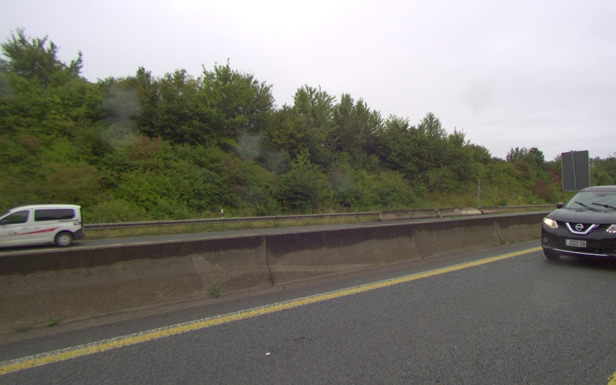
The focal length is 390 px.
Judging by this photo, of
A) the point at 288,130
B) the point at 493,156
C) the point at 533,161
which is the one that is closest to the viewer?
the point at 288,130

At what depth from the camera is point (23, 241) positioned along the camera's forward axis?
1681cm

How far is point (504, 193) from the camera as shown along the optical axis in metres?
59.6

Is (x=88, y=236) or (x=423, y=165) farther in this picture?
(x=423, y=165)

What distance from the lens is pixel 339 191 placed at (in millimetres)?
38435

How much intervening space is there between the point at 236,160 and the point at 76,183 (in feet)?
37.6

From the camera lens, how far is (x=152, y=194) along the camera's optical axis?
2664 centimetres

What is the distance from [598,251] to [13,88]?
34267 mm

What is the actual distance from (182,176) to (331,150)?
21065 mm

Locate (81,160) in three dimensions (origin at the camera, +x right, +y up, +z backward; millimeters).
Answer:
(-14792, 1997, -26167)

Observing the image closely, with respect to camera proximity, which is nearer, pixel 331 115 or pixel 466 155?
pixel 331 115

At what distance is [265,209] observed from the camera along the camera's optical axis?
31676 millimetres

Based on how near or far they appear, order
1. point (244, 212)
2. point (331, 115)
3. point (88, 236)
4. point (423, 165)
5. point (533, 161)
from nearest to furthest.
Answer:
point (88, 236) → point (244, 212) → point (331, 115) → point (423, 165) → point (533, 161)

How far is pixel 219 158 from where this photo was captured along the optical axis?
31.4 meters

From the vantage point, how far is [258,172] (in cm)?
3241

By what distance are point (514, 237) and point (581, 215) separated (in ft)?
13.4

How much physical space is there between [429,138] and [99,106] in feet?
121

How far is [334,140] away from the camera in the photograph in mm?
47363

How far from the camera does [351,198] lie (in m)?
38.1

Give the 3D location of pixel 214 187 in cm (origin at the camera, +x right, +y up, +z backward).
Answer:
(-683, 36, -2885)

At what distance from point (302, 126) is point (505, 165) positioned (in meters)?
48.2

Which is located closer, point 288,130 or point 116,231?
point 116,231

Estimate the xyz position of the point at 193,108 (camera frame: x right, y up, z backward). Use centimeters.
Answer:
(-933, 660, -3203)
